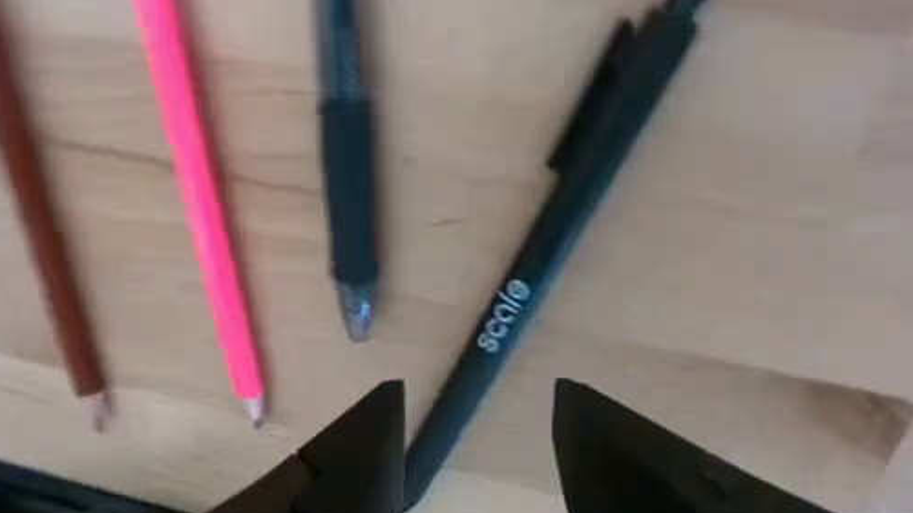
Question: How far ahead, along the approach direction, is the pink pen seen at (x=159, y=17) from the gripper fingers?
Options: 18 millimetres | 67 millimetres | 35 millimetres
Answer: 35 millimetres

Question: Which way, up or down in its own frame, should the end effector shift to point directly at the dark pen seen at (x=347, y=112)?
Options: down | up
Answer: up

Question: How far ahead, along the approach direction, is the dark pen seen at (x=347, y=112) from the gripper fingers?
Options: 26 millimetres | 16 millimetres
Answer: 26 millimetres

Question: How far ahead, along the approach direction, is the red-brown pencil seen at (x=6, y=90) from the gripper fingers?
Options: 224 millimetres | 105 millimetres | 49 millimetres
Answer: 49 millimetres

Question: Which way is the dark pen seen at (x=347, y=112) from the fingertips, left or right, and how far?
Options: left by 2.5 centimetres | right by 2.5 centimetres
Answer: left by 2.5 centimetres

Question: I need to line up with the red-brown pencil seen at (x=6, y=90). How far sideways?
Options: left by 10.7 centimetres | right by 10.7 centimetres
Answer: left by 10.7 centimetres

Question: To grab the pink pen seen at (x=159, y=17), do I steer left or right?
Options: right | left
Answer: left

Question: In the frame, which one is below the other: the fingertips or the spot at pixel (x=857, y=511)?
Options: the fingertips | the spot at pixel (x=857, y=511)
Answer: the spot at pixel (x=857, y=511)

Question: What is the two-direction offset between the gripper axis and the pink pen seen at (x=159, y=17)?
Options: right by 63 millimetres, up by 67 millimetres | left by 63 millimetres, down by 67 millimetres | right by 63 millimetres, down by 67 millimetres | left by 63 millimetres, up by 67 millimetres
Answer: left by 63 millimetres, up by 67 millimetres

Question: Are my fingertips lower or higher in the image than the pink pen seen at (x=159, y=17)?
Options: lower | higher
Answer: lower

